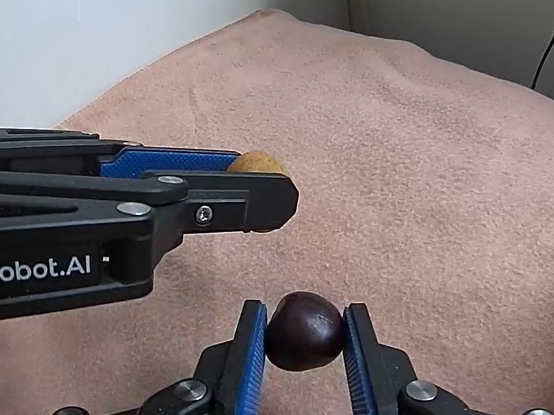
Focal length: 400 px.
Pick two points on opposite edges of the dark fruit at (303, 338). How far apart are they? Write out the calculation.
Actual size: about 2.4 cm
Edges: (291, 371), (321, 296)
Size in pixels = sqrt((321 - 291)^2 + (371 - 296)^2) = 81 px
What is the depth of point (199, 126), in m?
0.264
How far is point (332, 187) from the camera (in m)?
0.207
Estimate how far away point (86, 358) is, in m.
0.157
